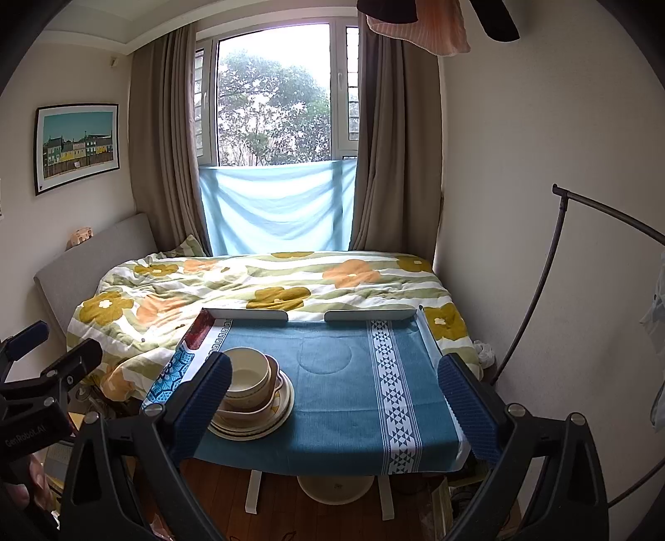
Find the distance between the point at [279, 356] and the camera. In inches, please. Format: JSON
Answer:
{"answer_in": 23.1}
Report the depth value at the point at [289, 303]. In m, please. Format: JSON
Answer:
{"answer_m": 1.096}
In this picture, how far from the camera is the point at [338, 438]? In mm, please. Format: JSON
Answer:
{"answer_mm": 396}
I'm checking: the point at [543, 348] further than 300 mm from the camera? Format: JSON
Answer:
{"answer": true}
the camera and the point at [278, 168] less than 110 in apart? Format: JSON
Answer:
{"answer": true}
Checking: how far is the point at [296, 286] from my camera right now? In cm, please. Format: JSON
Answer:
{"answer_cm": 122.3}
